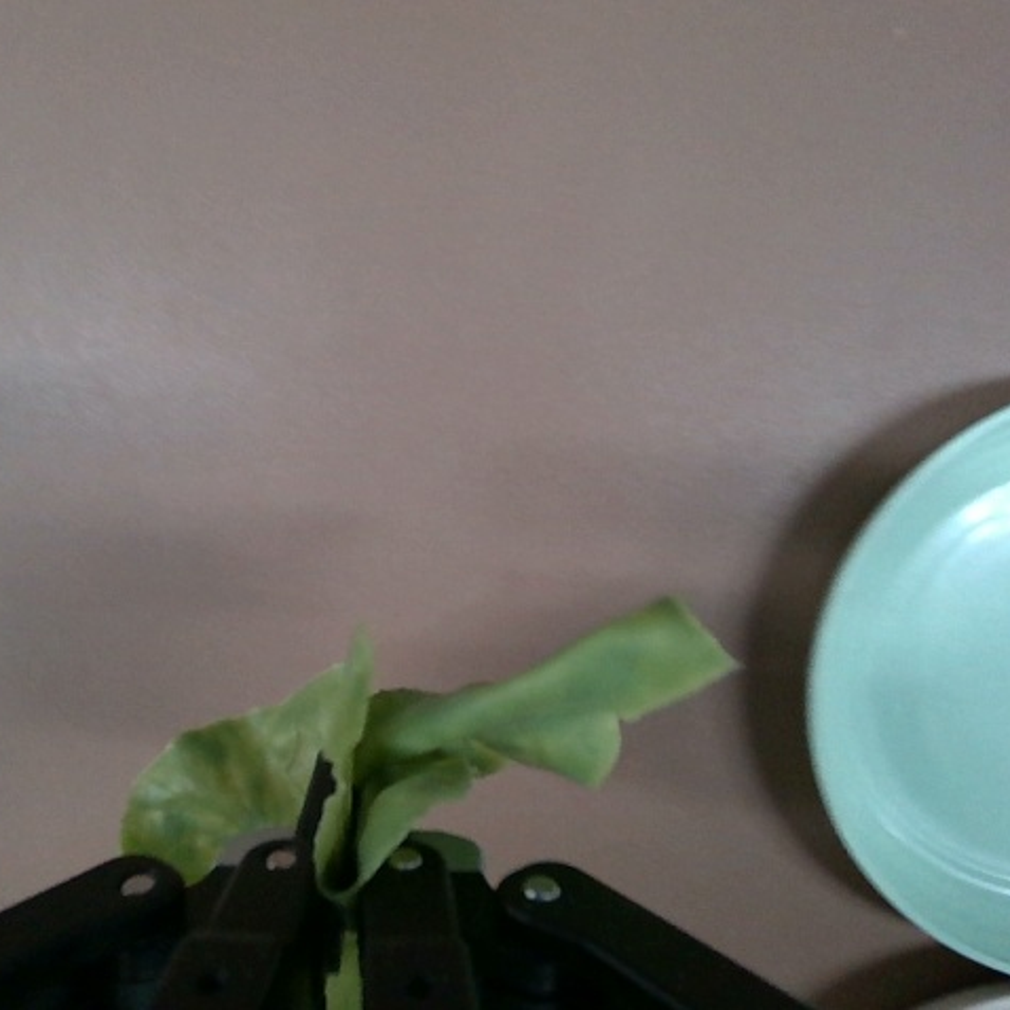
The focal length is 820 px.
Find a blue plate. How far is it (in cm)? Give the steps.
Pixel: (945, 702)
Endpoints: (945, 446), (945, 943)
Apparent size = 943 - 446 = 497 px
True size: about 16.5 cm
Distance = focal length * true size / apparent size = 820 * 16.5 / 497 = 27.2 cm
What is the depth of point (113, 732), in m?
0.296
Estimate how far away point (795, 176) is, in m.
0.265
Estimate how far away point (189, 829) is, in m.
0.144
